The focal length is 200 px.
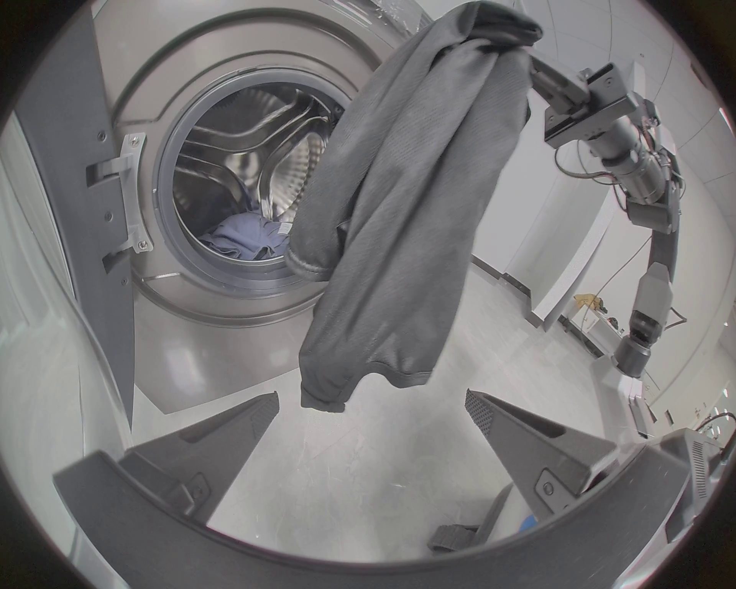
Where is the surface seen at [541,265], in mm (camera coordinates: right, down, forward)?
(2040, -329, 1858)

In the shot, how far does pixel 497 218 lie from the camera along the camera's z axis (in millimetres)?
2005

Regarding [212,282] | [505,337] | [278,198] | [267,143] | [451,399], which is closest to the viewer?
[212,282]

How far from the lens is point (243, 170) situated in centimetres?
38.4

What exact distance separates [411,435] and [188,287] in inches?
24.19

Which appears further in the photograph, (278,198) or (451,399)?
(451,399)

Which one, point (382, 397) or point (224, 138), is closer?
point (224, 138)

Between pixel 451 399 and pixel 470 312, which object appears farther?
pixel 470 312

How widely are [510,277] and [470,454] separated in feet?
7.947

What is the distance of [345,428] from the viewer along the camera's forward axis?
0.452 m

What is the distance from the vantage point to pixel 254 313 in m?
0.324

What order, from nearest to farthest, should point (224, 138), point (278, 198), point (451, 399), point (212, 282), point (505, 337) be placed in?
point (212, 282) < point (224, 138) < point (278, 198) < point (451, 399) < point (505, 337)

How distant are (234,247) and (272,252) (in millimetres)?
96

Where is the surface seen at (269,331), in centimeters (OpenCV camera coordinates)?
(-19.7, 7.7, 37.1)

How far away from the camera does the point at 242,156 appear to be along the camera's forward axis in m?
0.361

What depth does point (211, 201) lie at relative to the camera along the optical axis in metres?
0.391

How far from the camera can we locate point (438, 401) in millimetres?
600

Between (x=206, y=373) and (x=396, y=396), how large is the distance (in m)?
0.515

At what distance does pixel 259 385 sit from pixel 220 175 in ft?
1.747

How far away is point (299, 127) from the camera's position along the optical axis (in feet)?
1.349

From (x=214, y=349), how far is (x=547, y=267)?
2.750m

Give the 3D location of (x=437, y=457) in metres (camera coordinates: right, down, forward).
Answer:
(0.194, 0.458, 0.439)

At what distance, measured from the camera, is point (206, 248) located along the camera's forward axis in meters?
0.269
